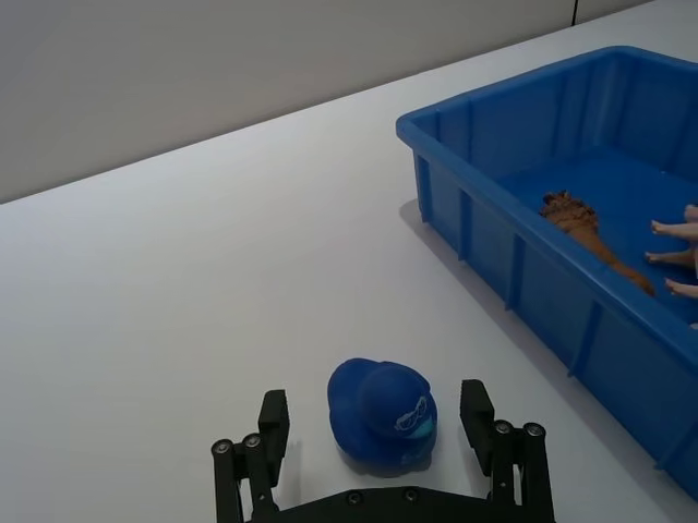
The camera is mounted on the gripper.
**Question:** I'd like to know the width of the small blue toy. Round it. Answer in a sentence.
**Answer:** Side to side, the width of the small blue toy is about 5cm.

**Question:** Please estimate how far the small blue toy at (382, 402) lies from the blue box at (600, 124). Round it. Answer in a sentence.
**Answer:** Measured in 3D, the distance from the small blue toy at (382, 402) to the blue box at (600, 124) is 27cm.

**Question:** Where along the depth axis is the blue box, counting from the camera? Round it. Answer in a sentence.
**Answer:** Relative to the camera, the blue box sits at a depth of 31cm.

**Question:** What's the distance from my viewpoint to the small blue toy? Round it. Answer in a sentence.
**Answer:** The depth at the small blue toy is 17cm.

